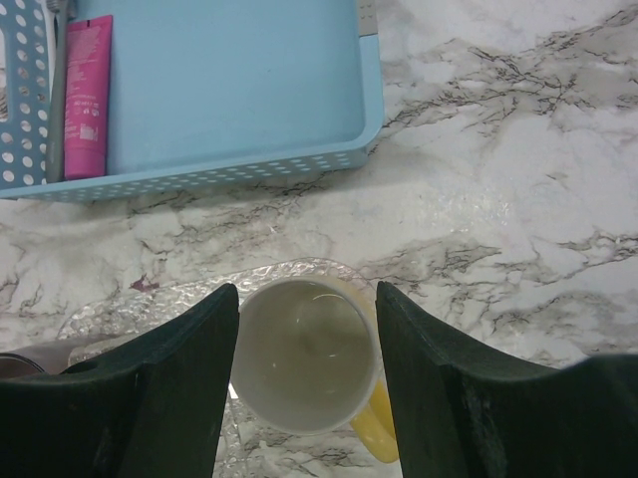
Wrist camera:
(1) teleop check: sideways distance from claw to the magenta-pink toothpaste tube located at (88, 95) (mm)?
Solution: 187 mm left, more or less.
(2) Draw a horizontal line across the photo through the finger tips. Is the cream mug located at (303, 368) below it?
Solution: Yes.
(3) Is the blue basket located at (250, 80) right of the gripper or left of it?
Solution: From what I can see, left.
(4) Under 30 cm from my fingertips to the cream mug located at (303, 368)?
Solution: yes
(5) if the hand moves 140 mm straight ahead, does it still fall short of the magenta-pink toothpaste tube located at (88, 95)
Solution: yes
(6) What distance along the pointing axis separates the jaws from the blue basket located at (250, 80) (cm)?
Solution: Estimated 22.7 cm.
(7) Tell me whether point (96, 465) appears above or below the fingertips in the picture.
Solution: In the picture, point (96, 465) is below the fingertips.
